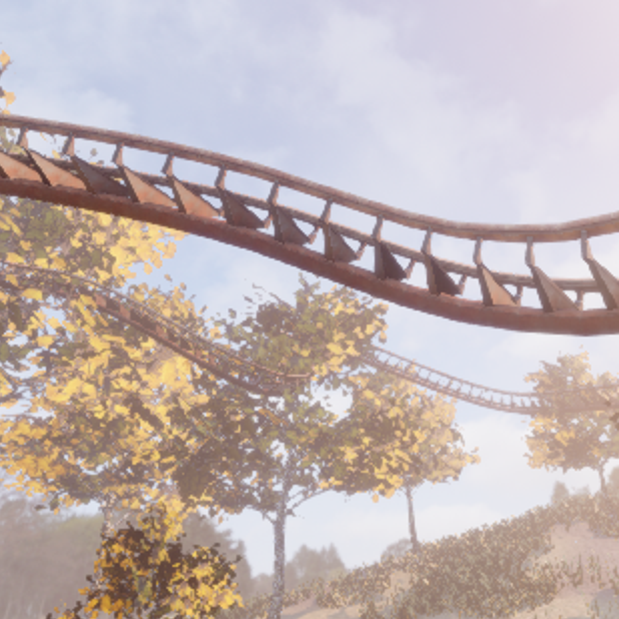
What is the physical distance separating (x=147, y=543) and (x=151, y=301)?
28.7 metres

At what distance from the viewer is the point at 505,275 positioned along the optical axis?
10136 millimetres

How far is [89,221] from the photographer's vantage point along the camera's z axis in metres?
46.5

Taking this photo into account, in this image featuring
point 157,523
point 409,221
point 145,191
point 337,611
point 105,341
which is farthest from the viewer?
point 337,611

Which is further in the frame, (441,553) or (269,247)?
(441,553)

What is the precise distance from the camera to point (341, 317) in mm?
40887

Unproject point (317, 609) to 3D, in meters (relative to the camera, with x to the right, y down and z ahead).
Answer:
(0.94, 19.23, 45.86)

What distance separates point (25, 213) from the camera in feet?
137

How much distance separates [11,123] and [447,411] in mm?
47819

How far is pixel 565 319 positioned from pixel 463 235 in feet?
5.76

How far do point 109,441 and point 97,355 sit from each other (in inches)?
290

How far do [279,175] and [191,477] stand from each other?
31926 mm

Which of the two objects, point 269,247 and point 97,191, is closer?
point 269,247

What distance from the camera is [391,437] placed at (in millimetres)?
38469

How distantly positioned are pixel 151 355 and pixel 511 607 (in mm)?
28339

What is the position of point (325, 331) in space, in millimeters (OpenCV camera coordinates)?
(1148, 1030, 38536)

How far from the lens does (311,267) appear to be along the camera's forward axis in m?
10.2

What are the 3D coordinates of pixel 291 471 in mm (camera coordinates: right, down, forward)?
(-755, 9133, 39888)

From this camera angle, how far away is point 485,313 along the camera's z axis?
29.5ft

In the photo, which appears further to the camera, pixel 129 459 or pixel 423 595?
pixel 129 459

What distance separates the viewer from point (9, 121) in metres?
11.1

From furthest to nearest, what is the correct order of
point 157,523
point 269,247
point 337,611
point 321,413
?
1. point 337,611
2. point 321,413
3. point 157,523
4. point 269,247

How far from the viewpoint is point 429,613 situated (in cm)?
3881
